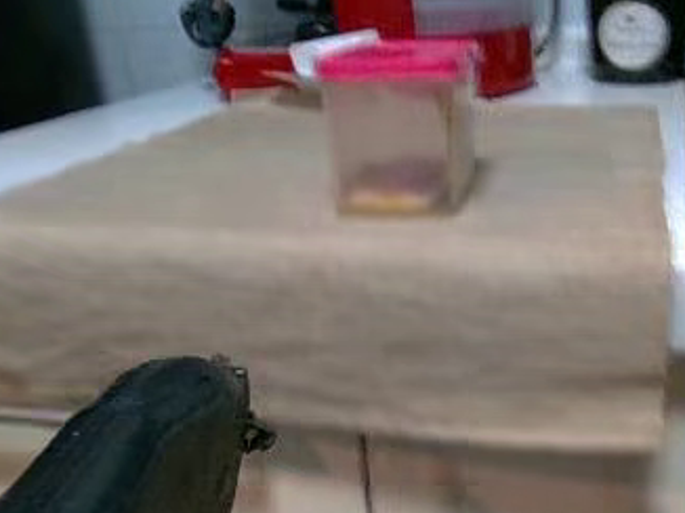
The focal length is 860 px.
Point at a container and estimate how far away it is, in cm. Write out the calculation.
Position in the image: (396, 95)
Opposite edges: (328, 127), (471, 127)
Size in the image = 471 - 328 = 143 px
Physical size ≈ 6.2 cm
Distance = focal length * physical size / size in the image = 860 * 6.2 / 143 = 37.3 cm
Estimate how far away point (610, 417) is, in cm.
33.2
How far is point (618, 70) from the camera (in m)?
0.729
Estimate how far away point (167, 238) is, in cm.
36.2
